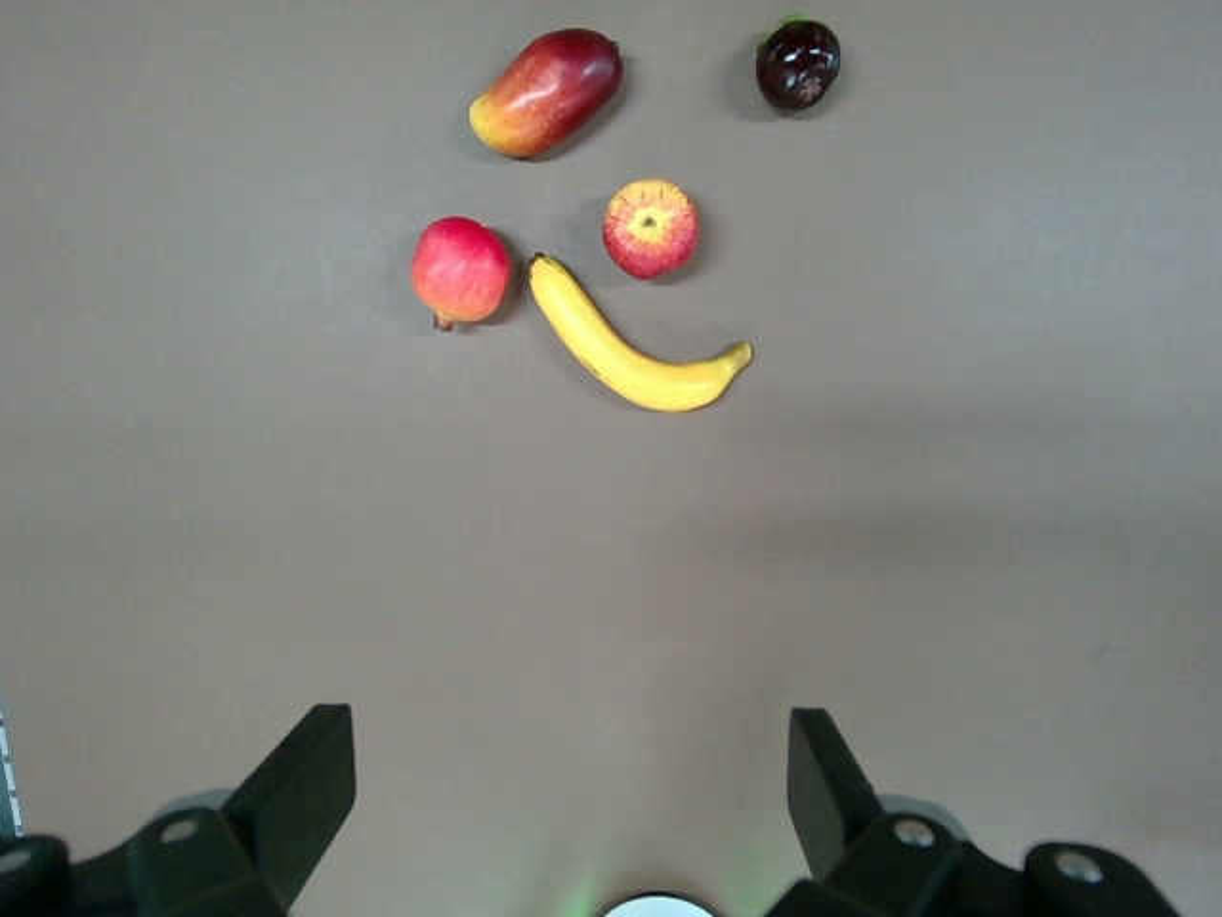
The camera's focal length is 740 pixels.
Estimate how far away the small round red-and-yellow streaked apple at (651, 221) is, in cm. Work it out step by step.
Actual size ~ 7.0 cm
Endpoints: (651, 180), (651, 277)
Size in the image = 277 - 180 = 97 px
Depth = focal length * actual size / size in the image = 740 * 7.0 / 97 = 53.4 cm
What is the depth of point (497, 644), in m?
0.68
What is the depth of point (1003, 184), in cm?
58.0
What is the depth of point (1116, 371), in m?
0.60
